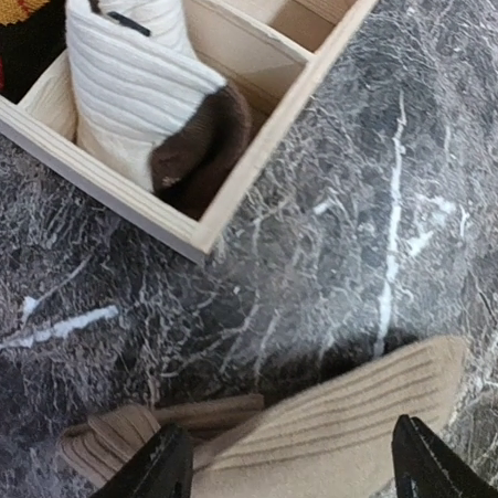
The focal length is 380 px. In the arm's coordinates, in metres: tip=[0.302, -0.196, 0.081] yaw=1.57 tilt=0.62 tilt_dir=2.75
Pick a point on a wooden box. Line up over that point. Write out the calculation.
Wooden box: at (307, 29)
Where the gripper would land: (251, 385)
Gap right in the image: about 0.030 m
Gap up in the image: about 0.182 m
Image right, in the arm's axes = (cos(yaw), sin(yaw)) = (cos(1.57), sin(1.57)) = (0.001, 1.000)
Image up, in the arm's axes = (-sin(yaw), cos(yaw)) = (-1.000, 0.001)
Move = gap right * image right + gap up * image up = 0.030 * (0.001, 1.000) + 0.182 * (-1.000, 0.001) = (-0.182, 0.030) m
New position = tip + move = (0.302, -0.196) + (-0.182, 0.030) = (0.120, -0.166) m
Length of the move = sqrt((-0.182)^2 + 0.030^2) = 0.184 m
Lined up before the move (within 0.02 m)? 0.184 >= 0.02, so no
